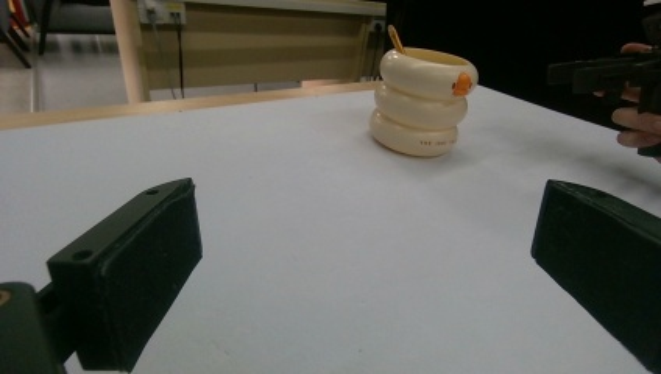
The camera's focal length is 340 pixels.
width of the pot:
97 mm
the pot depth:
340 mm
